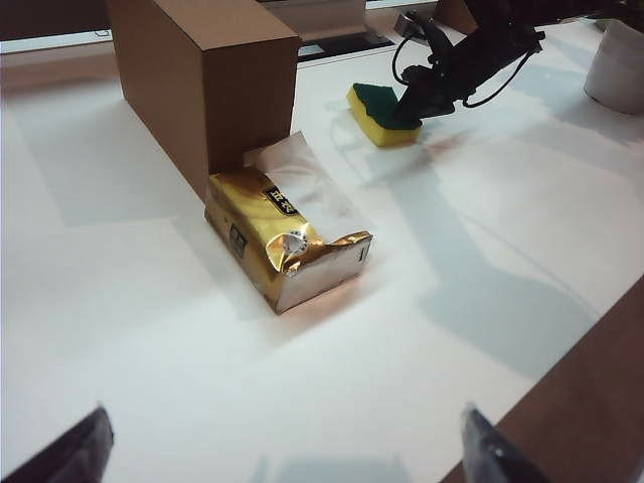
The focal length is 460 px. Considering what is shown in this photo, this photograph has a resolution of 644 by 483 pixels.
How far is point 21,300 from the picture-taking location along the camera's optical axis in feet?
1.200

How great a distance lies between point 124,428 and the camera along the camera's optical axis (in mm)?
315

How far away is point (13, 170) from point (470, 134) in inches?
22.82

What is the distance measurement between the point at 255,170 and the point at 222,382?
0.639 ft

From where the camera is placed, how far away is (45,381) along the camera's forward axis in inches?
12.85

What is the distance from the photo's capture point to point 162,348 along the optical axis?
0.360 meters

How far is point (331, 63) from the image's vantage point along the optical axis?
0.756 meters

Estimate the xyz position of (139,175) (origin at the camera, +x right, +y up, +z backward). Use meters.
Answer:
(-0.204, 0.072, -0.490)

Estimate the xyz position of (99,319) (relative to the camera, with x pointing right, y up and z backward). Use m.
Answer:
(-0.185, -0.061, -0.367)

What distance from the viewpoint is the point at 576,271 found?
514 millimetres

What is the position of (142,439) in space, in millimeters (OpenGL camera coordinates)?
(-128, -134, -312)

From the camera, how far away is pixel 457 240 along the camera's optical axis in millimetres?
513

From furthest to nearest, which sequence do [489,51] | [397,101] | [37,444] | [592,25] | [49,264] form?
[592,25] → [397,101] → [489,51] → [49,264] → [37,444]

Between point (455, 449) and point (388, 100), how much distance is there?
1.540 ft

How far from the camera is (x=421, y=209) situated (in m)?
0.540

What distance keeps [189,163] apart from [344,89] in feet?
1.086

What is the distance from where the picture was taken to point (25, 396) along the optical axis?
0.316 metres

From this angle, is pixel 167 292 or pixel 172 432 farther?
pixel 167 292

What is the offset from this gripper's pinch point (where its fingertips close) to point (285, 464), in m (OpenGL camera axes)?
(-0.022, -0.116, -0.223)

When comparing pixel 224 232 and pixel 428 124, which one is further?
pixel 428 124

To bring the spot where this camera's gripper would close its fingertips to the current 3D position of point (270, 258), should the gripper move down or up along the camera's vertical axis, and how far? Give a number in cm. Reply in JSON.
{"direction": "up", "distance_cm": 2.5}

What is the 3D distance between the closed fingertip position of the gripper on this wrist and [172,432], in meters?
0.263

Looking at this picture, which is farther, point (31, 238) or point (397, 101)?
point (397, 101)

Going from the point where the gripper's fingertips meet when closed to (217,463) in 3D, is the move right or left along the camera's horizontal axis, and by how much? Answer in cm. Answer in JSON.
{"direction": "left", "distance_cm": 6.7}

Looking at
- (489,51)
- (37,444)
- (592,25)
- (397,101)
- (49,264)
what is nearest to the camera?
(37,444)

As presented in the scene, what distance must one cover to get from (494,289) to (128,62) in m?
0.467

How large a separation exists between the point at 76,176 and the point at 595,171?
2.238 feet
